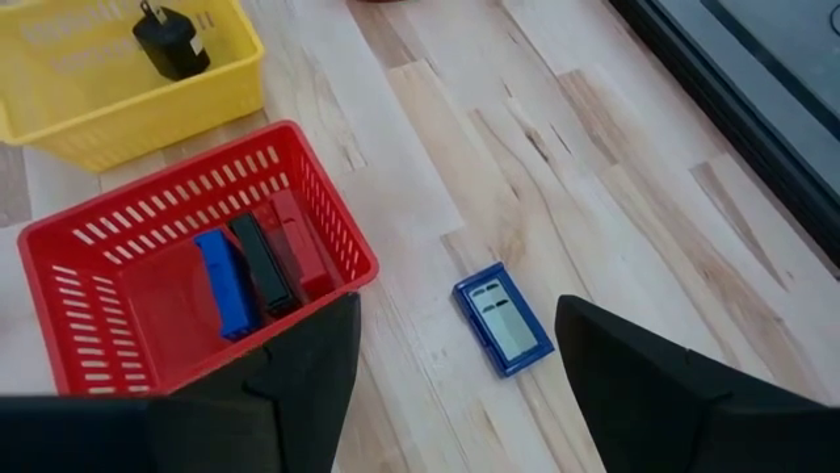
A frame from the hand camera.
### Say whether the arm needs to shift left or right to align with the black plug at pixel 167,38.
Left

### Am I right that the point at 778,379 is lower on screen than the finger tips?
Yes

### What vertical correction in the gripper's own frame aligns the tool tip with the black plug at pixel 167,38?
3.3 inches up

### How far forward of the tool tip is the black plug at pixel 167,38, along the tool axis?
Around 9.0 inches

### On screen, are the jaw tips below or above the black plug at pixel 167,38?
Below

